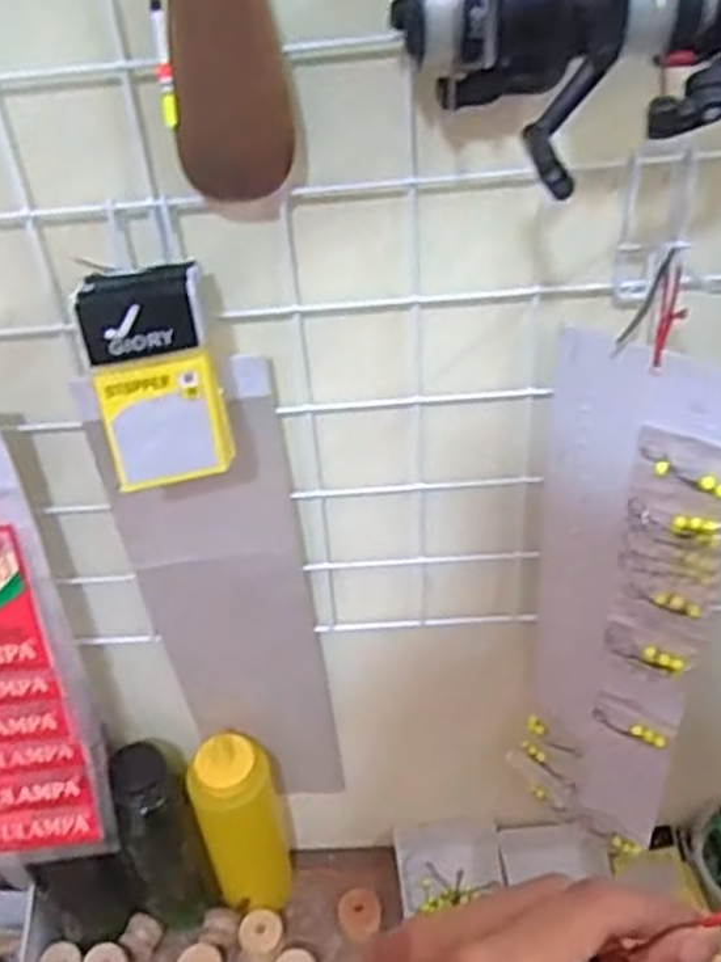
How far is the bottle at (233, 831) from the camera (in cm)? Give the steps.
Opposite edges: (220, 731), (278, 911)
Real size ~ 14.5 cm
Size in pixels = sqrt((278 - 220)**2 + (911 - 731)**2) = 189 px
Focal length ~ 930 px
Distance = focal length * real size / size in pixels = 930 * 14.5 / 189 = 71.3 cm
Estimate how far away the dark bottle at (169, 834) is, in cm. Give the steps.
Opposite edges: (129, 743), (188, 928)
Real size ~ 14.8 cm
Size in pixels = sqrt((188 - 129)**2 + (928 - 743)**2) = 194 px
Distance = focal length * real size / size in pixels = 930 * 14.8 / 194 = 70.9 cm
